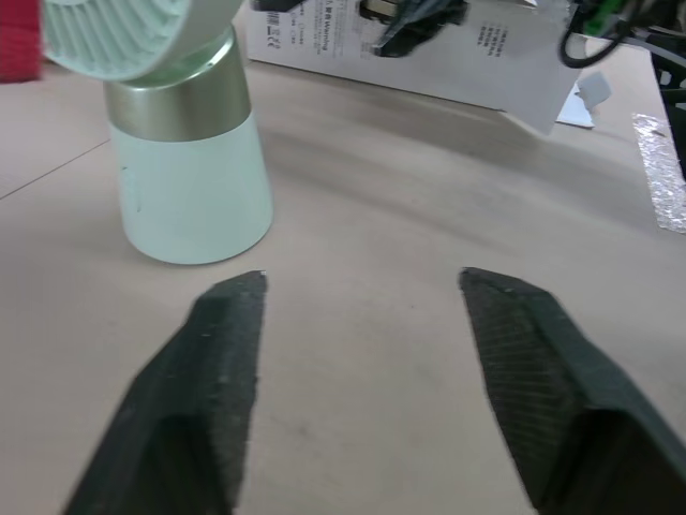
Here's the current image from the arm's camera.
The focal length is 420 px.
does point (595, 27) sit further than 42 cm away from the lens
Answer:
No
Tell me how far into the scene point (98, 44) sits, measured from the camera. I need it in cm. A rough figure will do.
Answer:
~15 cm
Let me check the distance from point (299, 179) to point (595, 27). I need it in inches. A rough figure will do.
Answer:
~9 in
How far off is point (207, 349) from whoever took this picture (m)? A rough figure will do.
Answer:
~0.07 m
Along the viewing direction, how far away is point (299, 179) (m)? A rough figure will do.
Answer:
~0.28 m
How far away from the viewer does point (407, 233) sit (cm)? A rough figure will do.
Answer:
~25 cm
